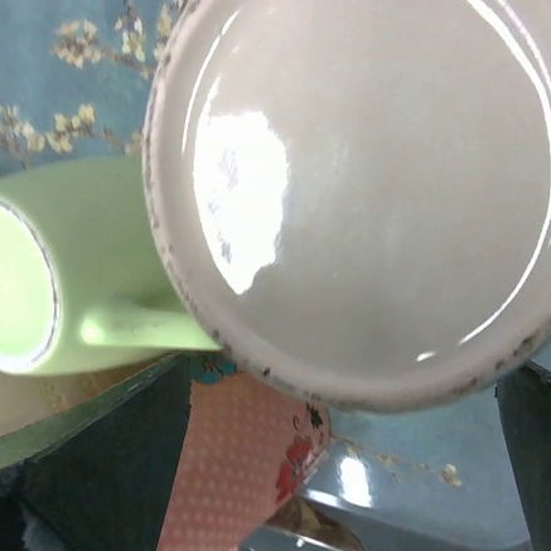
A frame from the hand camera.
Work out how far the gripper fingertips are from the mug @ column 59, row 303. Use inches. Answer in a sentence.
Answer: The mug @ column 59, row 303 sits 3.3 inches from the gripper's fingertips.
